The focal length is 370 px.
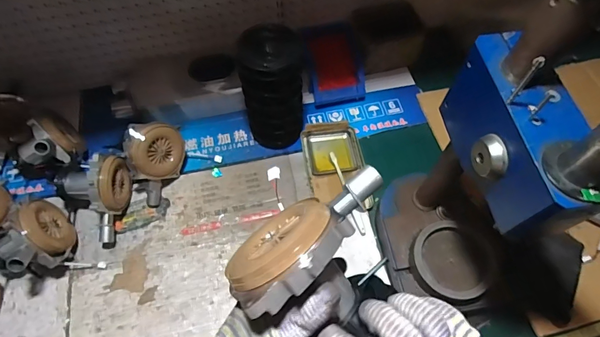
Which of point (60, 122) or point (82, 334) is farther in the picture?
point (60, 122)

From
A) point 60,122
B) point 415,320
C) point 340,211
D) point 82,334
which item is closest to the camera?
point 415,320

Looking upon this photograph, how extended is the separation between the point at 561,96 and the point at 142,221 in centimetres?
67.6

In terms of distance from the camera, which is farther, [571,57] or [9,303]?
[571,57]

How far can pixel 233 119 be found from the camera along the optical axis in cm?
82.0

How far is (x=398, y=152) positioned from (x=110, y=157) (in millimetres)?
568

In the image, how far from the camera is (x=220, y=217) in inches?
28.07

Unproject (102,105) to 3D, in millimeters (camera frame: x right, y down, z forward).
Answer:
(-427, -136, 805)

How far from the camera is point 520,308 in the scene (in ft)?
2.088

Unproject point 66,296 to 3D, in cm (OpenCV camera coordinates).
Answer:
(-40.4, 22.2, 64.6)

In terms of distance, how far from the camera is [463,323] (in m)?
0.278

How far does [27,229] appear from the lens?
585mm

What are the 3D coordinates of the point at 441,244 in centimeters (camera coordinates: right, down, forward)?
(23.7, 12.8, 62.6)

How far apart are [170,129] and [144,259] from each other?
9.48 inches

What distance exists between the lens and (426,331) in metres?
0.259

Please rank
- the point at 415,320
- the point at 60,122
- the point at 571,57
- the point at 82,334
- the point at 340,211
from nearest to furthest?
the point at 415,320 → the point at 340,211 → the point at 82,334 → the point at 60,122 → the point at 571,57

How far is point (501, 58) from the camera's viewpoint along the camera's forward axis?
392mm

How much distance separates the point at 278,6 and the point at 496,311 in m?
0.716

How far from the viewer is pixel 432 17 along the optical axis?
2.916ft

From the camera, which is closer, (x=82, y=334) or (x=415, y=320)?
(x=415, y=320)

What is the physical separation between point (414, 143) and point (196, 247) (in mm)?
499

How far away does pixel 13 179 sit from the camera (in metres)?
0.737

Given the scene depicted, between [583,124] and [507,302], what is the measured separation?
0.402 meters
